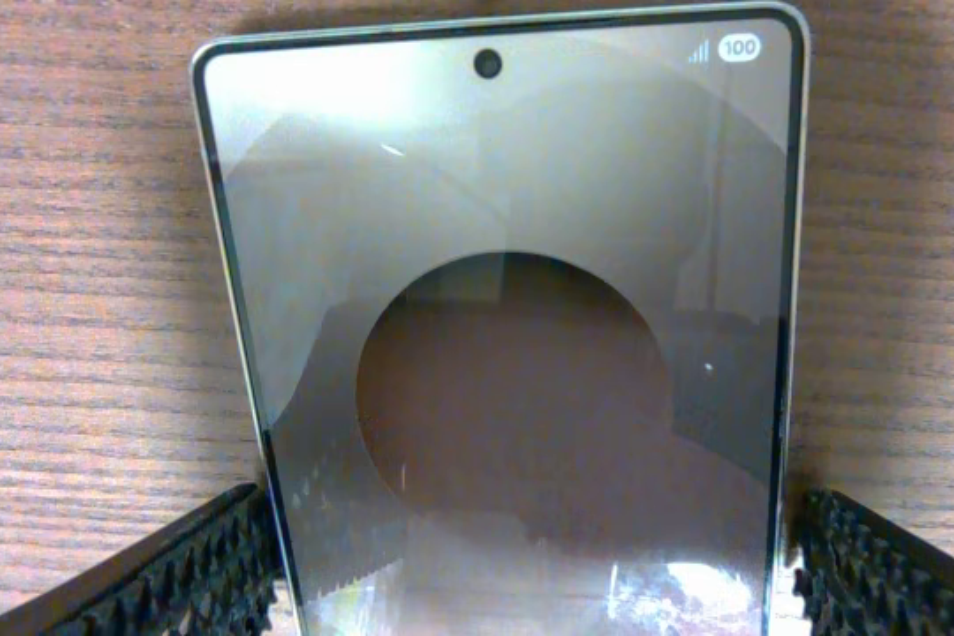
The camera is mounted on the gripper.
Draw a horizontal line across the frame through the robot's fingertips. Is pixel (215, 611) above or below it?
below
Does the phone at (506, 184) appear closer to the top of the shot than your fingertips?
yes
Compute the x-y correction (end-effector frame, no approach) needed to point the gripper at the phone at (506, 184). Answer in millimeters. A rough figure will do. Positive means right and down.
[-5, -55]
